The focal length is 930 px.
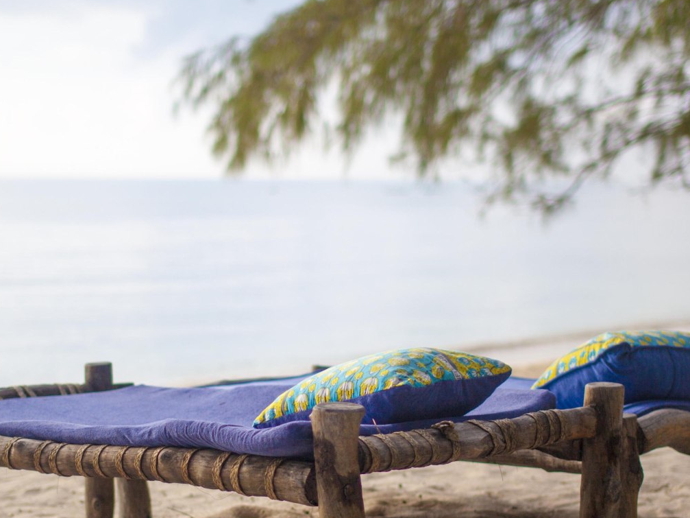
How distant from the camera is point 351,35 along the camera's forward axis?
686 centimetres

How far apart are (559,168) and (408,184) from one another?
47.2 inches

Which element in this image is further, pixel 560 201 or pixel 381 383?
pixel 560 201

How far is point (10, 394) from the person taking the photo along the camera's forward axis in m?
3.19

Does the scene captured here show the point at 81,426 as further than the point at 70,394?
No

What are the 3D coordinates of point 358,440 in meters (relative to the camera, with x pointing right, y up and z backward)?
(0.03, -0.37, -1.89)

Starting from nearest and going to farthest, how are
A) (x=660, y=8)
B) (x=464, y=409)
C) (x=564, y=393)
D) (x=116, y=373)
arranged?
(x=464, y=409) → (x=564, y=393) → (x=660, y=8) → (x=116, y=373)

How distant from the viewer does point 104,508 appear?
3.15 metres

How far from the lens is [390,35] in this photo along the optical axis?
22.6 ft

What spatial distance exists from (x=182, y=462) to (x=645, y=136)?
5860mm

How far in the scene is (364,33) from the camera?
689 centimetres

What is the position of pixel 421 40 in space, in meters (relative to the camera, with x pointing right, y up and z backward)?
(0.54, 1.56, -6.85)

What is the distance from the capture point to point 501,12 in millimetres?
6980

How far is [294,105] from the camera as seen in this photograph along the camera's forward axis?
6.73 metres

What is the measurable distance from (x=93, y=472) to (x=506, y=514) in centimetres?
159

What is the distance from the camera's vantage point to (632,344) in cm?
263

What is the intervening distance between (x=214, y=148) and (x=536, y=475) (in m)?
3.81

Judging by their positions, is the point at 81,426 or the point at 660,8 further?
the point at 660,8

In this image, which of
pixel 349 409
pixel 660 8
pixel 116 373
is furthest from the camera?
pixel 116 373

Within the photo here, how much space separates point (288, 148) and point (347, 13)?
1067 mm

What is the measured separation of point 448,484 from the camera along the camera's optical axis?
12.4 ft

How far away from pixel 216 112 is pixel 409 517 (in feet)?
14.1

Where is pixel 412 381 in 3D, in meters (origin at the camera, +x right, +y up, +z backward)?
(0.15, -0.28, -2.12)
